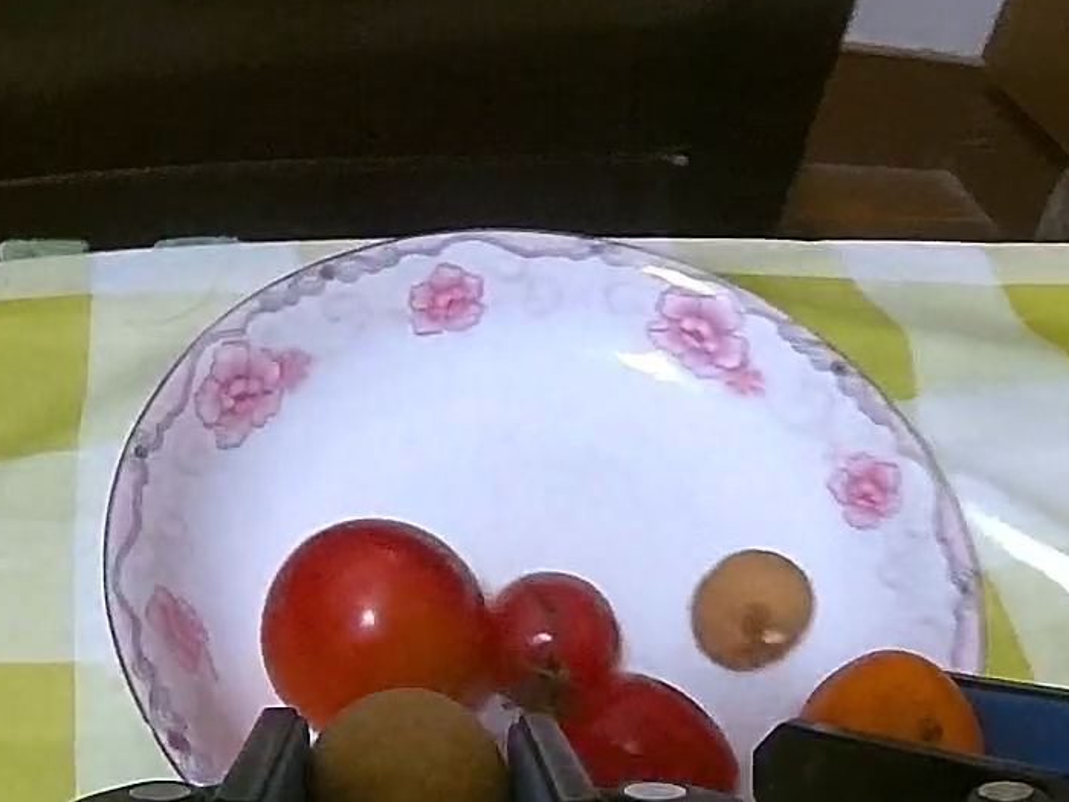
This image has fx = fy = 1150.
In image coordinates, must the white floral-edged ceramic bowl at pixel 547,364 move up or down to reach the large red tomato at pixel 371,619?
down

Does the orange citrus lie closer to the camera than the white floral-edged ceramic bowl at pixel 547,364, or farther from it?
closer

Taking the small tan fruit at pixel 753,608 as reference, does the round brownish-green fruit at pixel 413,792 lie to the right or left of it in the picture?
left

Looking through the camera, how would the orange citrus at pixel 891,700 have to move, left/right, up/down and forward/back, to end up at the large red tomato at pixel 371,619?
8.2 centimeters left, 1.0 centimeters up, 3.7 centimeters forward

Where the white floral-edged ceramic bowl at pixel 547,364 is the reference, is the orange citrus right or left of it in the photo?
right

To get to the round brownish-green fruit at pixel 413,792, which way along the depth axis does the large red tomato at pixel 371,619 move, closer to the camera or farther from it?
closer

